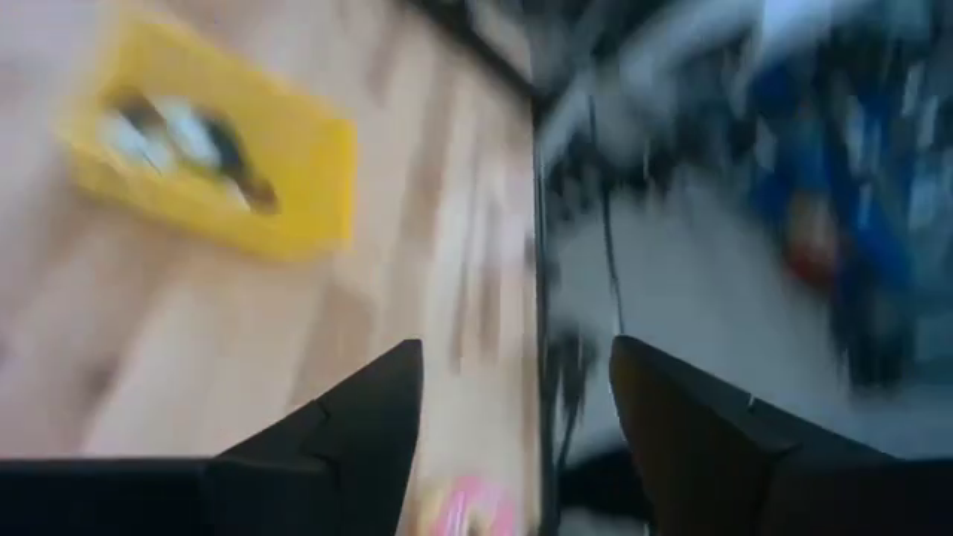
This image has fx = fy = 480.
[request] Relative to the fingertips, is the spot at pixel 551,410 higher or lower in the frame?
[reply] lower
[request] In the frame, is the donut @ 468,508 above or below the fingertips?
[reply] below
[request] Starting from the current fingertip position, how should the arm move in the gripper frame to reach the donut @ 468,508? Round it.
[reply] 1 in left; 8 in down; 6 in forward
